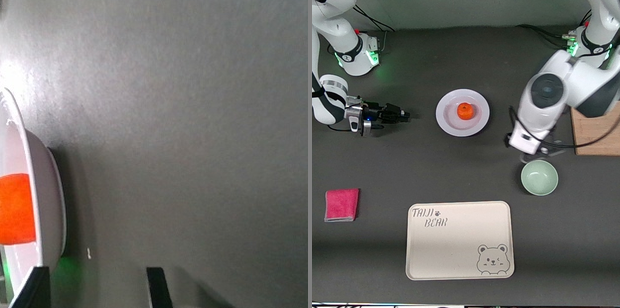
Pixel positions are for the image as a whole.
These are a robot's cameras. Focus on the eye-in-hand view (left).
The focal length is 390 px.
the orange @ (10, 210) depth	30.9 cm
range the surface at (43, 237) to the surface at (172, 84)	15.1 cm
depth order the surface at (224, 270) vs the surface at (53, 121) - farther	the surface at (53, 121)
